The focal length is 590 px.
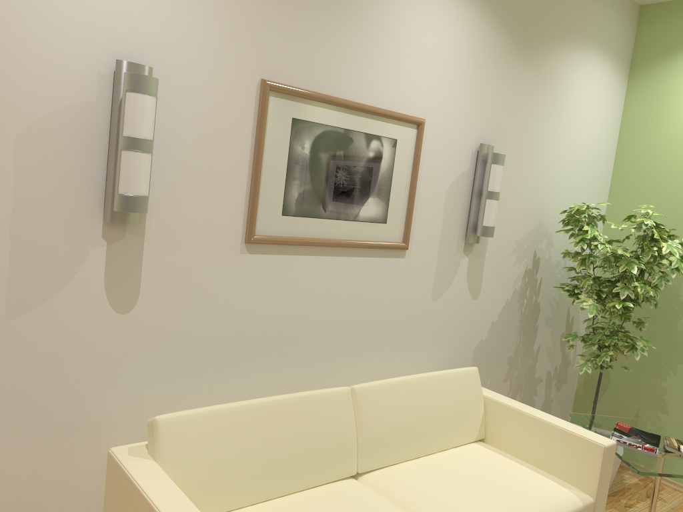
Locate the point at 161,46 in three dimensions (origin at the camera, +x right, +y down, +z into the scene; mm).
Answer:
(-670, -782, 2205)

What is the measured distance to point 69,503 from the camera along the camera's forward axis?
2.26m

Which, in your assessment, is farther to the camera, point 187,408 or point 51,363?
point 187,408

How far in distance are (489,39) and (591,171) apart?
1462mm

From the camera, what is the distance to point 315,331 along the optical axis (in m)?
2.89

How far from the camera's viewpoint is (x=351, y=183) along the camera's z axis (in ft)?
9.44

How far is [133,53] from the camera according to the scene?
214 centimetres

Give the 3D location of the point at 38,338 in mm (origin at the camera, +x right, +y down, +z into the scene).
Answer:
(-1075, 292, 2098)

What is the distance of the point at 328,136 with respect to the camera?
275cm

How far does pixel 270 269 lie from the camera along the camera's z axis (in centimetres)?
267

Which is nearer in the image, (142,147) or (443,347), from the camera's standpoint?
(142,147)

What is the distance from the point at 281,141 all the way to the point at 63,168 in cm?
91

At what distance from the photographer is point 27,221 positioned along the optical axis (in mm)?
2016

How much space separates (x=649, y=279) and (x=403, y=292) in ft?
6.94

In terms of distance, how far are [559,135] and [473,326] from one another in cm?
142

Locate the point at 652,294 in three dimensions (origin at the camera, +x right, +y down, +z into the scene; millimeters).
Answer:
(1897, 234, 3607)

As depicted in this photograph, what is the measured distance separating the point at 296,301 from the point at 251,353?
32 centimetres

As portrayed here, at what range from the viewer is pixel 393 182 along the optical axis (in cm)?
306

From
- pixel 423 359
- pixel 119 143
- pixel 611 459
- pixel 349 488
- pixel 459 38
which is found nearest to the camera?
pixel 119 143

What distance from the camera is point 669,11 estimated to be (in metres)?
4.17

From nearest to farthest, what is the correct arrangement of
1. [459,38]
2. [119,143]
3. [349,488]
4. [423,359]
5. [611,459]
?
1. [119,143]
2. [349,488]
3. [611,459]
4. [459,38]
5. [423,359]

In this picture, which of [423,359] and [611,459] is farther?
[423,359]

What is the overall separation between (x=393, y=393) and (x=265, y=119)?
54.7 inches
